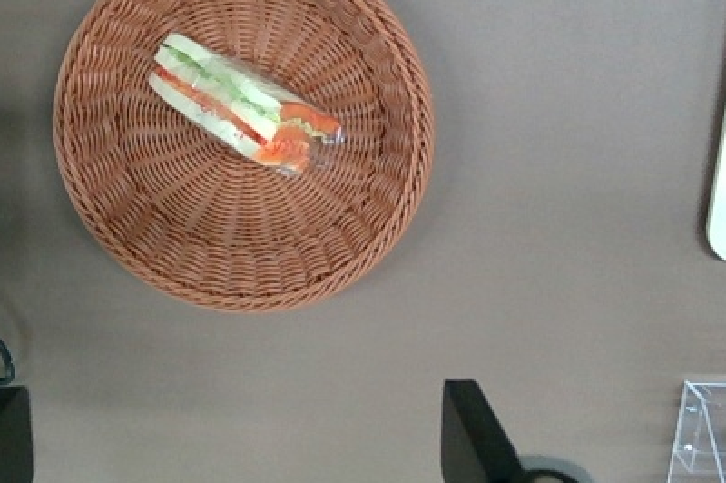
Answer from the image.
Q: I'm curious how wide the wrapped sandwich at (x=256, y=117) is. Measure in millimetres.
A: 52 millimetres.
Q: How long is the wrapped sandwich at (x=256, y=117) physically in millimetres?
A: 147 millimetres.
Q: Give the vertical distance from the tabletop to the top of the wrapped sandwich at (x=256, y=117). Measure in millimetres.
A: 131 millimetres.
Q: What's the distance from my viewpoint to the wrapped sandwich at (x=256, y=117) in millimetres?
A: 469 millimetres.
